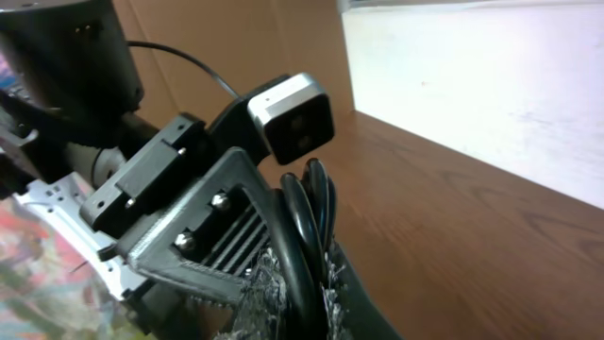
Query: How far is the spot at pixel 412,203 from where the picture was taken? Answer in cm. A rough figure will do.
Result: 70 centimetres.
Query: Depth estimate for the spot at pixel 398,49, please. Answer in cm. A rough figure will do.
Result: 86 centimetres.
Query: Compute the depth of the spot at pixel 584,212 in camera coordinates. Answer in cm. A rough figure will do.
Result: 57 centimetres.
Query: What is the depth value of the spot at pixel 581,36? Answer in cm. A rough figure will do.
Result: 50 centimetres.
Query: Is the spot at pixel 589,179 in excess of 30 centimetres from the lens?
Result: Yes.
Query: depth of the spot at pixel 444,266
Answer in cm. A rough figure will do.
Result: 55 centimetres.
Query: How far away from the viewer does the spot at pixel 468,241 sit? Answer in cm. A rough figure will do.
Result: 58 centimetres.
